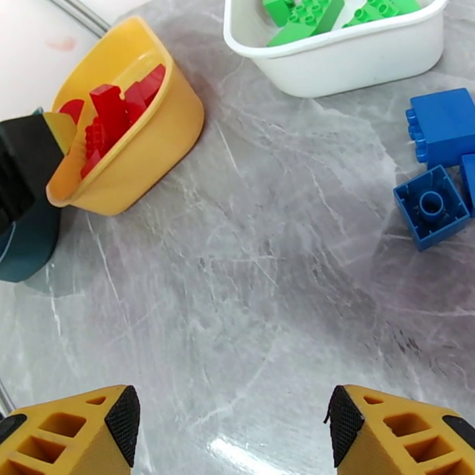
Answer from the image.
To grasp the blue lego at (x=447, y=127), the jaws have to slide right.
For a straight-on approach to the white dish at (x=401, y=47), shift the end effector 10 cm right and 12 cm up.
The forward offset of the white dish at (x=401, y=47) from the gripper's fingertips along the gripper's axis is 13 cm.
Depth-wise, along the approach, the blue lego at (x=447, y=127) lies in front of the fingers by 9 cm.
To be aimed dead at the blue lego at (x=447, y=127), I should move in my camera view up.
